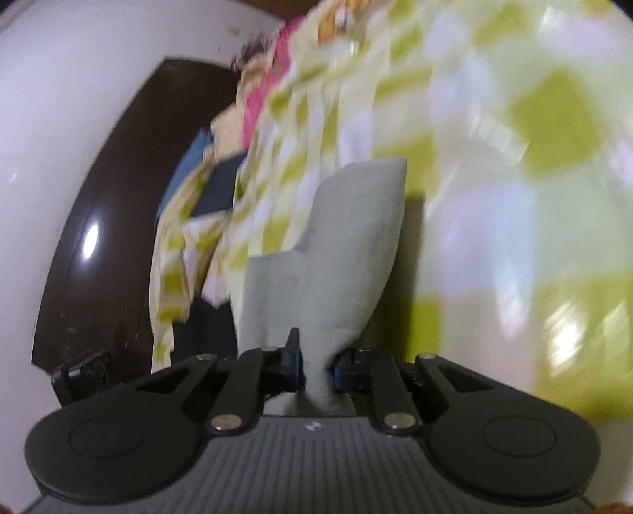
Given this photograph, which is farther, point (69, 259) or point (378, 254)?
point (69, 259)

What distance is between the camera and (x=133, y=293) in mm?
872

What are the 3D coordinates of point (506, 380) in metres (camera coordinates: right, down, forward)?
(0.078, 0.045, 0.096)

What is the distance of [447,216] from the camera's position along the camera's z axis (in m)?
0.14

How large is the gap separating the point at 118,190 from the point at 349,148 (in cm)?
102.7

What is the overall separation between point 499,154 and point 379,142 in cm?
11.4

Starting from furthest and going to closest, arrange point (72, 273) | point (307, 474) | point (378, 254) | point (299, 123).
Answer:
1. point (72, 273)
2. point (299, 123)
3. point (378, 254)
4. point (307, 474)

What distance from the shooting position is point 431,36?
21.4 cm

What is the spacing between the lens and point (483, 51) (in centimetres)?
14.5

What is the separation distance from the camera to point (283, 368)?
0.308 feet

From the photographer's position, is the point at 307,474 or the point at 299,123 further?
the point at 299,123

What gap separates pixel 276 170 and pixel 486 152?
37.5 cm

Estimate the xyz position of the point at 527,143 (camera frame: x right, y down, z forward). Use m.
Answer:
(0.110, -0.066, 0.114)

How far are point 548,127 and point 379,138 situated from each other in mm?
138

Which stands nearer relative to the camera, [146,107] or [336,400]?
[336,400]

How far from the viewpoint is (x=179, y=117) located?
105.2cm

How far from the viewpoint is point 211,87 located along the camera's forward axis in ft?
3.73

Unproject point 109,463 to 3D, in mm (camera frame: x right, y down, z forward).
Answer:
(-39, 36, 36)

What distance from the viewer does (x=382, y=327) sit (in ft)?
0.54

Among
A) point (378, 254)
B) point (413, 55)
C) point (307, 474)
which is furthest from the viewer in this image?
point (413, 55)

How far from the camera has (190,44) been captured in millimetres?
1246

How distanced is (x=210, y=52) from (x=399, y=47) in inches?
63.32

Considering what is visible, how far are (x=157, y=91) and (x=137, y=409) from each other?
1.49 metres
